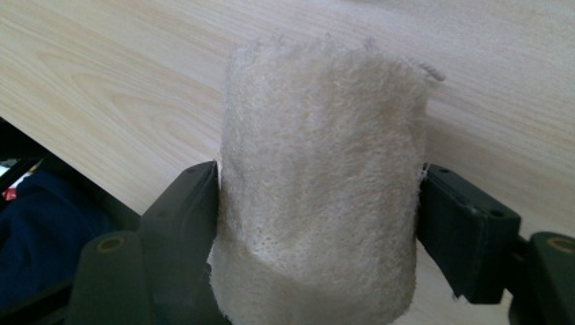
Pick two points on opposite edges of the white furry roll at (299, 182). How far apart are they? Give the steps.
True size ≈ 4.9 cm
Edges: (223, 177), (417, 192)
Apparent size = √((417 - 223)² + (192 - 177)²) = 195 px
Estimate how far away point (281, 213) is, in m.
0.068
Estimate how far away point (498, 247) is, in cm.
6.5
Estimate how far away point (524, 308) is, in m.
0.063
